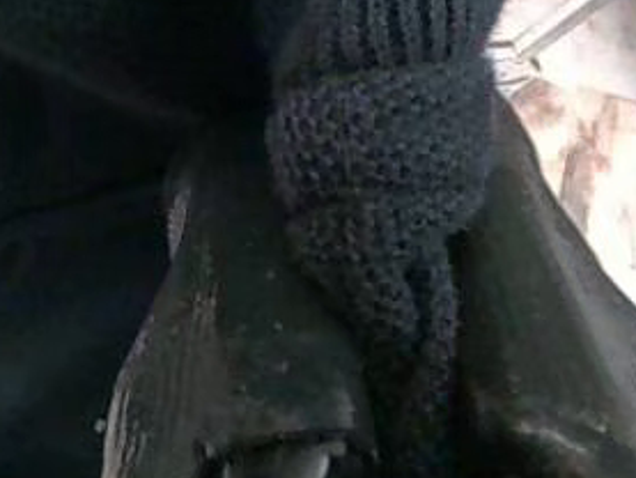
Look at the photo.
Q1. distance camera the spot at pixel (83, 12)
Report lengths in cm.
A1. 7.4

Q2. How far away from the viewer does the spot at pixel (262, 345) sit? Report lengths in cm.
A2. 5.7

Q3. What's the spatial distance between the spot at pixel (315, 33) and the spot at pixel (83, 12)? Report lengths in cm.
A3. 2.5

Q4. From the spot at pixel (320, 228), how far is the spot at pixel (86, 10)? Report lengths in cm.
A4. 3.0

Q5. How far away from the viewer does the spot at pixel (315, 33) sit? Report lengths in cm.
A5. 5.9

